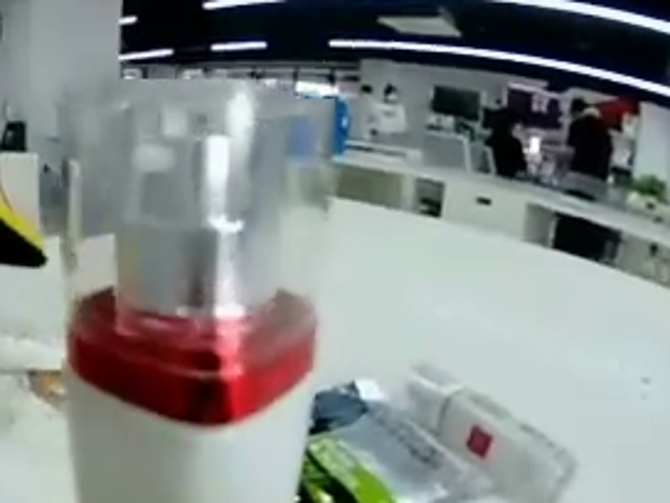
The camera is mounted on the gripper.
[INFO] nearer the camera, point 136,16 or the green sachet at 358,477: The green sachet at 358,477
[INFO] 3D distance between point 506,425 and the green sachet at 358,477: 0.09 m
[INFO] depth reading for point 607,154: 3.52 m
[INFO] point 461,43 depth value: 5.33 m
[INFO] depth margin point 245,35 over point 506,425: 5.22 m
